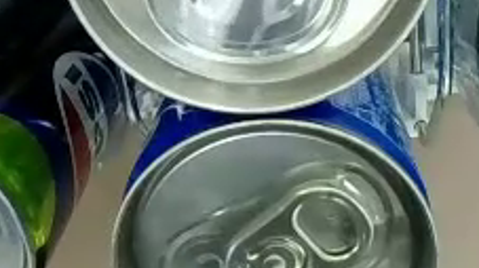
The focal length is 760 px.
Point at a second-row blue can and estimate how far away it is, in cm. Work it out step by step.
Pixel: (275, 239)
Edges: (115, 260), (431, 219)
Apparent span = √((431 − 115)² + (260 − 219)²) = 319 px
Actual span ≈ 5.0 cm
Depth = focal length × actual span / apparent span = 760 × 5.0 / 319 = 11.9 cm
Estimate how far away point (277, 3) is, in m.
0.098
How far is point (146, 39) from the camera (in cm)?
10.2
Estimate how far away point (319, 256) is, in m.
0.118
